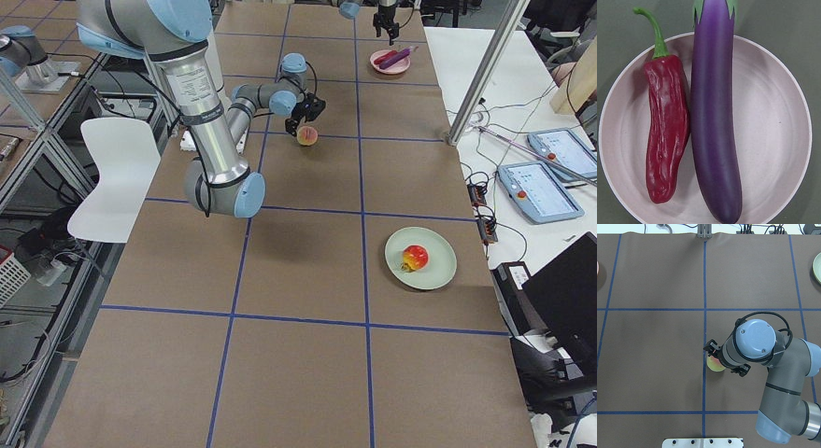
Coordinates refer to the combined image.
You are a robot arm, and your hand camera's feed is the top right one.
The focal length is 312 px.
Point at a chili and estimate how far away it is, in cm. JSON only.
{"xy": [665, 136], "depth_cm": 28.1}
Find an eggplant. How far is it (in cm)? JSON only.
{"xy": [715, 115], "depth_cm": 27.1}
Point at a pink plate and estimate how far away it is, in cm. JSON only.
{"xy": [786, 129], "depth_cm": 31.1}
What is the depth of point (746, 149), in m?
0.311
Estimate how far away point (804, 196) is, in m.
0.311
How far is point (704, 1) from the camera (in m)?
0.273
